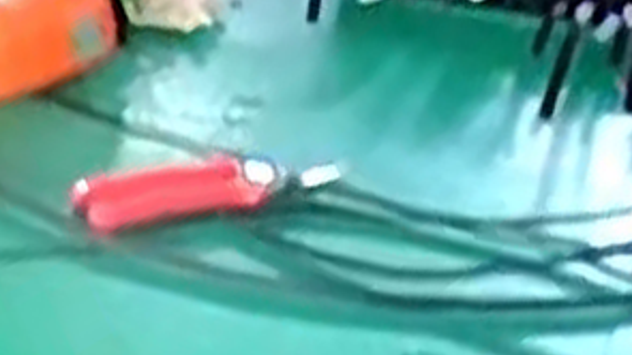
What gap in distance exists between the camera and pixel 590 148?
3.470 feet

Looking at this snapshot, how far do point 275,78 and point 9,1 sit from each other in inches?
7.49

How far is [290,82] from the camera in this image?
3.583 feet

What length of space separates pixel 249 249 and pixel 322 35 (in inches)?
12.93

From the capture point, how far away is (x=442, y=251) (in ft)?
2.861

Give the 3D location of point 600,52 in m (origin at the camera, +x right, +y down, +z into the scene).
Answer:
(0.183, -0.081, 1.085)

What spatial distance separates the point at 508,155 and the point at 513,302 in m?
0.247

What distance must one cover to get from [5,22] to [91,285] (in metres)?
0.251

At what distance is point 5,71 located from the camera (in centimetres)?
98.6

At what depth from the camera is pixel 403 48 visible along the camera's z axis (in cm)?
114.9

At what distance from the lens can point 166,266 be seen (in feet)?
2.723

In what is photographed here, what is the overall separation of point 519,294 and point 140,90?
1.011ft

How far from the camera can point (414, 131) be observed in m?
1.053

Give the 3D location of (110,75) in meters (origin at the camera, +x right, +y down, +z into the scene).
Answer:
(-0.130, -0.064, 1.044)

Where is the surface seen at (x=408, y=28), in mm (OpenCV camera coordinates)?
(64, -103, 1159)

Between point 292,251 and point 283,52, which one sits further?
point 283,52

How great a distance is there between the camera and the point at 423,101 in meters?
1.113

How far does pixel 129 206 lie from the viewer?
87.2cm

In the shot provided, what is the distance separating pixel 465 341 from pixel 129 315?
0.158m
